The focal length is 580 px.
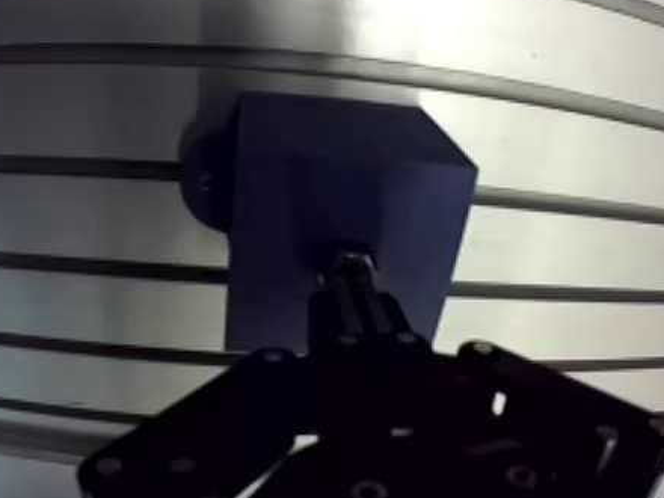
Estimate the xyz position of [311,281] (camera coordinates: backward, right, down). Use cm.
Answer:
(-18.6, -0.7, 1.0)

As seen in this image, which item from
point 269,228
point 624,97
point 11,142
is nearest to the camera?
point 269,228

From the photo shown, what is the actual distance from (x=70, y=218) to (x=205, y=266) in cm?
6.7

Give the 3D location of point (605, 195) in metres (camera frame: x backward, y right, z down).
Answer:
(-0.266, 0.138, -0.026)

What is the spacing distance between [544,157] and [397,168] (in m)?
0.114

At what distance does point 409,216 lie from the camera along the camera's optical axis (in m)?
0.180

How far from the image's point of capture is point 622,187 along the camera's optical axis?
0.265m

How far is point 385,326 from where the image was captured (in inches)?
5.89

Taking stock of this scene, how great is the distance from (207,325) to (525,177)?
16.7cm

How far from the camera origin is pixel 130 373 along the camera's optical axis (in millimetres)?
286

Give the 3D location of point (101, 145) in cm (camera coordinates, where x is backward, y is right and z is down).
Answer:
(-22.5, -9.5, -4.3)

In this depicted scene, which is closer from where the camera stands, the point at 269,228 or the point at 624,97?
the point at 269,228

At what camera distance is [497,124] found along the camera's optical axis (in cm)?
24.2

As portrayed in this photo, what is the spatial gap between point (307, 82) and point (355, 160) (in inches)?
2.79

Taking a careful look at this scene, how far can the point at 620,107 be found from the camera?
251 mm

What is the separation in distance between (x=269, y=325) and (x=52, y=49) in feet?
0.470

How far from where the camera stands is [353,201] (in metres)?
0.175

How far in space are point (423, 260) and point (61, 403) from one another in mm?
224

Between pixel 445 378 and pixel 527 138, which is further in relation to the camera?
pixel 527 138

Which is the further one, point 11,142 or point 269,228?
point 11,142

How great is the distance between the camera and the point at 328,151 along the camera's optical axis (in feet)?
0.558

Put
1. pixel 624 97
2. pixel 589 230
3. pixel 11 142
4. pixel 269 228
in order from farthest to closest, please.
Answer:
pixel 589 230 → pixel 624 97 → pixel 11 142 → pixel 269 228

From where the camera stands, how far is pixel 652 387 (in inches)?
13.52
